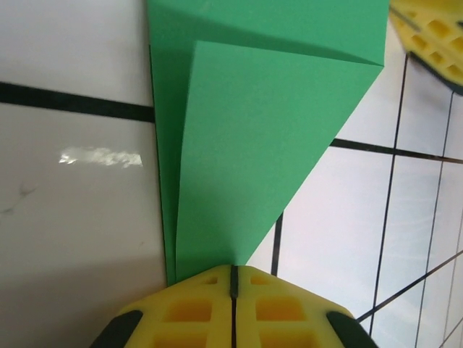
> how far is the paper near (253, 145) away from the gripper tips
4.5 cm.
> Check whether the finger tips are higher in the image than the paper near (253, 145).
No.
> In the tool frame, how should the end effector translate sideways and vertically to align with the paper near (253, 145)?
Right by 0.6 cm, then up by 3.9 cm.
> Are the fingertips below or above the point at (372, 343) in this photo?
Above.
